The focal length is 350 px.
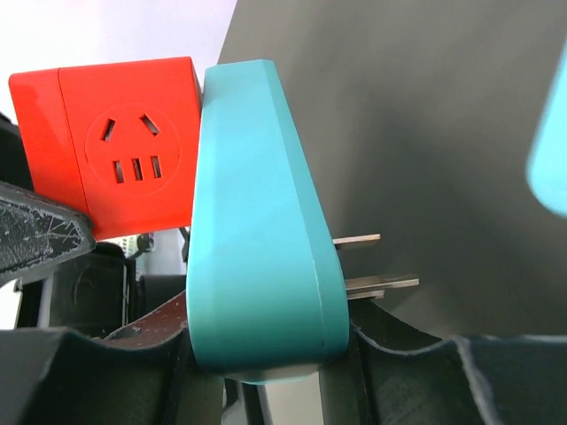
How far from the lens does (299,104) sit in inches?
8.62

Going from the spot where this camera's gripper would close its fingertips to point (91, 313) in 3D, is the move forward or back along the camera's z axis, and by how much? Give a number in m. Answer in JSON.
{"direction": "forward", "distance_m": 0.118}

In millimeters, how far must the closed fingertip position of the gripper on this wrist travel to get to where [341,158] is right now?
67

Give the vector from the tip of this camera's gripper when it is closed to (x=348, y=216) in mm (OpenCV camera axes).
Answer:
(36, -20, 22)

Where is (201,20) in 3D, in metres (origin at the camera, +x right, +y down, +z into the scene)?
(-0.101, -0.242, 0.427)

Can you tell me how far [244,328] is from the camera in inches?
2.61

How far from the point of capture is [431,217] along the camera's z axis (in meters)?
0.13

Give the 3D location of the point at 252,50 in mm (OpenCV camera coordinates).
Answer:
(-27, -142, 298)

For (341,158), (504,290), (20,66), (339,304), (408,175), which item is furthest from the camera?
(20,66)

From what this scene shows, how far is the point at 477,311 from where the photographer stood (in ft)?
0.36

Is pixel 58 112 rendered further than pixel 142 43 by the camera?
No

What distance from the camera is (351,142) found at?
0.17 m

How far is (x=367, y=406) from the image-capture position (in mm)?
62

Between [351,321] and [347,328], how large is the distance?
0.01m

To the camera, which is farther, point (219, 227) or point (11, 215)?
point (11, 215)

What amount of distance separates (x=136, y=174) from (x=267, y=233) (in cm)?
6.5

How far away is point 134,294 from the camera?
0.31 meters

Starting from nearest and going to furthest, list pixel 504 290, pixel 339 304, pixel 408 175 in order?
pixel 339 304
pixel 504 290
pixel 408 175

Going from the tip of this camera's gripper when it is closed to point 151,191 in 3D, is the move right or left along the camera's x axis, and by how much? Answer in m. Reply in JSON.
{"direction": "left", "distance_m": 0.042}

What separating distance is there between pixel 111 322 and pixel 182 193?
8.15 inches

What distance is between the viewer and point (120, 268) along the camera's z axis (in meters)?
0.30

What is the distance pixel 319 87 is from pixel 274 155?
0.388ft

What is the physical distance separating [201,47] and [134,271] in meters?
0.30

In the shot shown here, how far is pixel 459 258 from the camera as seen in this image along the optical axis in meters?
0.12

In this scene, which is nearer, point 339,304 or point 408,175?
point 339,304

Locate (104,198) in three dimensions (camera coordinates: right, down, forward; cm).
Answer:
(-6.1, -0.6, 11.7)
